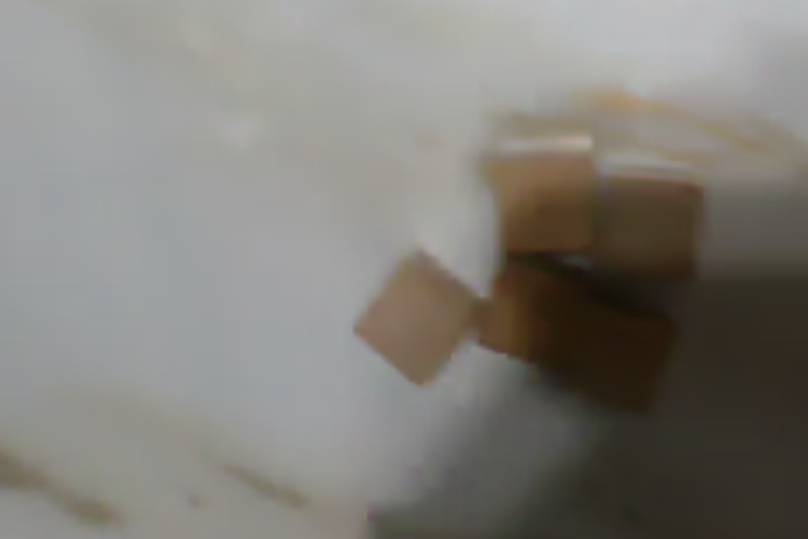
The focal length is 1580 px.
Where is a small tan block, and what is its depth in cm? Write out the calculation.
Location: (417, 316)
Opposite edges: (388, 358), (453, 276)
Span in the image = √((453 - 388)² + (358 - 276)²) = 105 px
Actual span ≈ 2.2 cm
Depth = focal length × actual span / span in the image = 1580 × 2.2 / 105 = 33.1 cm
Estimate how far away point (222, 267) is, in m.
0.33
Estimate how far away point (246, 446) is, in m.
0.33
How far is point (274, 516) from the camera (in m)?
0.34
